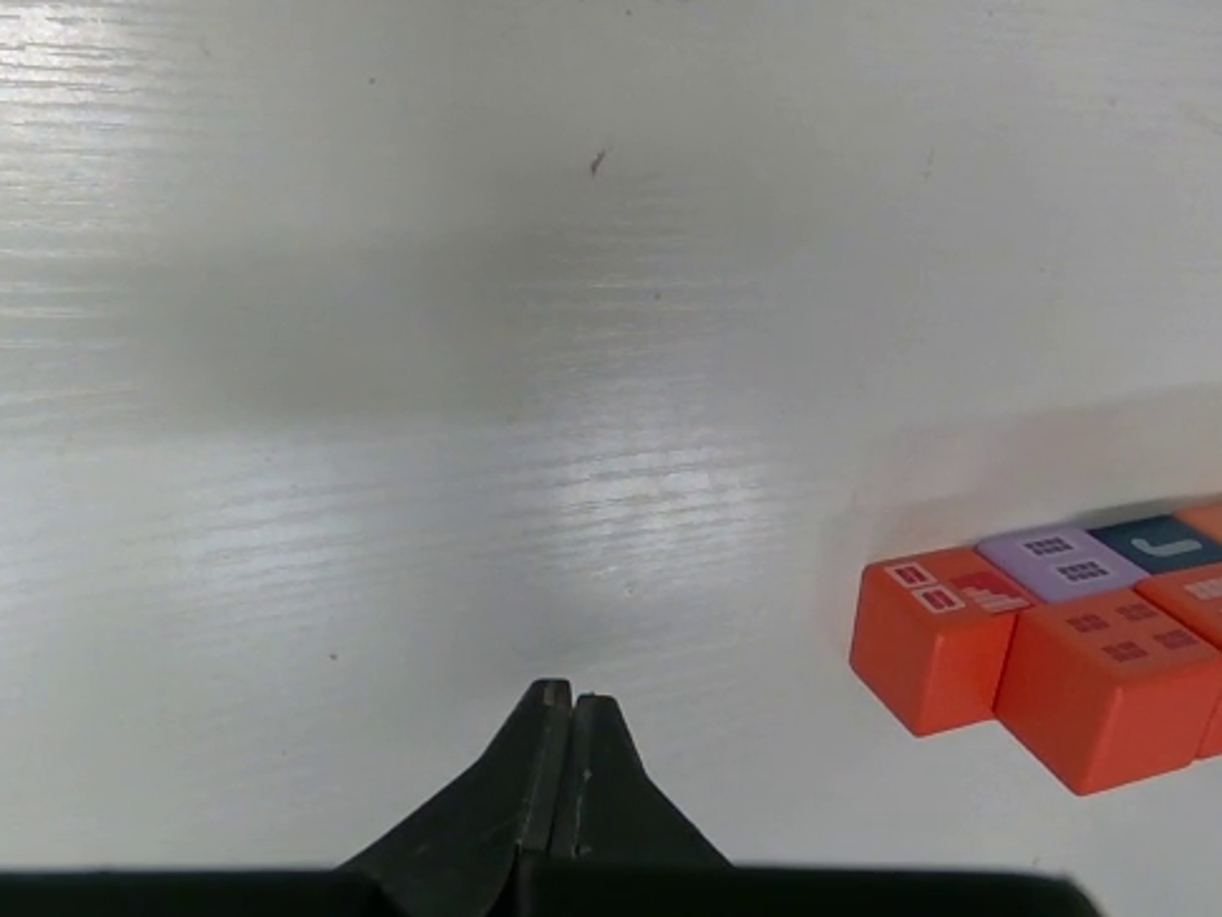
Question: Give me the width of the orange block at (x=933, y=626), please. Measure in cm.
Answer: approx. 3.4cm

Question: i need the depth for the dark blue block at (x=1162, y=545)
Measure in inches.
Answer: approx. 9.4in

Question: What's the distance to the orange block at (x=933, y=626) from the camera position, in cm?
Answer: approx. 21.0cm

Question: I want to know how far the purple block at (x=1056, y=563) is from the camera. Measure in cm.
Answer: approx. 22.9cm

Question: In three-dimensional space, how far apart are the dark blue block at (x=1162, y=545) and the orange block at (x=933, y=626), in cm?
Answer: approx. 7.5cm

